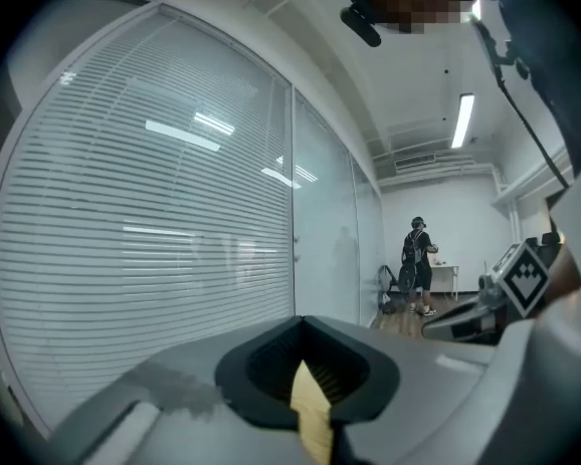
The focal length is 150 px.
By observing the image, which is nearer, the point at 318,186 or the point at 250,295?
the point at 250,295

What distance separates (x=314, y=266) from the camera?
910 millimetres

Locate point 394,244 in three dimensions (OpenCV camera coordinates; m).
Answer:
(2.677, 0.305, 3.435)

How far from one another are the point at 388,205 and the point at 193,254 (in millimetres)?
4368

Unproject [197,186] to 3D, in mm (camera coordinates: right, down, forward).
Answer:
(-316, -158, 462)

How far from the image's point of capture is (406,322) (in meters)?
1.960

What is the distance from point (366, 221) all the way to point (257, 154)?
6.488ft

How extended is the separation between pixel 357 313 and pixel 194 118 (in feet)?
6.812

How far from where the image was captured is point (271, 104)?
78.8 cm

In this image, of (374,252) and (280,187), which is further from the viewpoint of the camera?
(374,252)

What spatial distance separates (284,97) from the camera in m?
0.902

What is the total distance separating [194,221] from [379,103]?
324.4 cm

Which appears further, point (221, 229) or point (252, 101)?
point (252, 101)

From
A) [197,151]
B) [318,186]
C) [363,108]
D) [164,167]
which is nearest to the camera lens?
[164,167]

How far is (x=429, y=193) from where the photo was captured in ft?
9.597

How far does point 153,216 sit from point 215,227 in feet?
0.659

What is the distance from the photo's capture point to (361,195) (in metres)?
2.078

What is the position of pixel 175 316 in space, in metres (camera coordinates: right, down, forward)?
(-0.345, 0.250, 0.355)

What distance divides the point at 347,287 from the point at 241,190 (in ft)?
4.057

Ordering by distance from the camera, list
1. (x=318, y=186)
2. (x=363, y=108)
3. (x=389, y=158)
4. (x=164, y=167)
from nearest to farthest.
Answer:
(x=164, y=167) < (x=318, y=186) < (x=363, y=108) < (x=389, y=158)

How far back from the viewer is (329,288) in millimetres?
1031

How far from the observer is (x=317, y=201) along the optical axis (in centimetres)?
103.4

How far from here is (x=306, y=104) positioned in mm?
1121
